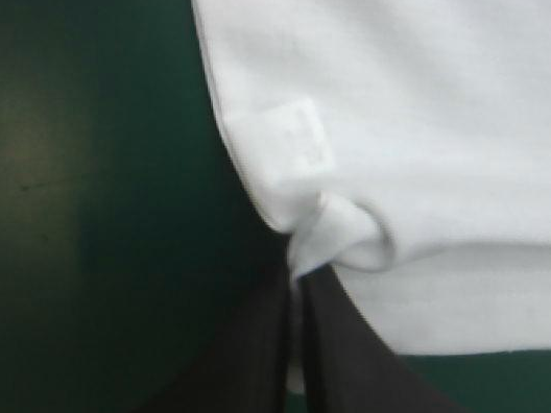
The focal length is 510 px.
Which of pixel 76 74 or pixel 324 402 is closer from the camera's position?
pixel 324 402

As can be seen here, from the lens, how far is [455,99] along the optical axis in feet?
0.421

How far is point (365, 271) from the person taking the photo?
132 mm

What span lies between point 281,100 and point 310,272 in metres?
0.043

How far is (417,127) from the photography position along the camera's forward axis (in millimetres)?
129

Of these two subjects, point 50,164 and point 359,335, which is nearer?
point 359,335

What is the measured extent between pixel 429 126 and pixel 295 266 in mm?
50

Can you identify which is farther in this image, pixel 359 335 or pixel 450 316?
pixel 450 316

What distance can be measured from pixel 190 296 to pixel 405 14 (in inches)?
3.55

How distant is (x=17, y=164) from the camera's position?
127 mm

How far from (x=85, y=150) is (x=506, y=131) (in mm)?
107

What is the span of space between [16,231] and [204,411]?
0.288ft

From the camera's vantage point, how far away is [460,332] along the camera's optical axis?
14.0cm

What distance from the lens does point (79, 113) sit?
125 millimetres

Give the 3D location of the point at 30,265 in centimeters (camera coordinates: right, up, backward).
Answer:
(-6.1, -1.4, -13.4)

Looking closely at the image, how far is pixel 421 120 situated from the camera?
0.129 meters

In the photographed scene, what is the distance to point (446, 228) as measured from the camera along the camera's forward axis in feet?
0.415

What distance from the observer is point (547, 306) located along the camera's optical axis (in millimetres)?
141

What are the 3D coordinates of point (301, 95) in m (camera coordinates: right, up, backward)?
(0.006, 0.027, -0.124)

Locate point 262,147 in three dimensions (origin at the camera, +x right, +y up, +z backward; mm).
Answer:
(-3, 14, -125)

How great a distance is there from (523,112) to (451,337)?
62mm
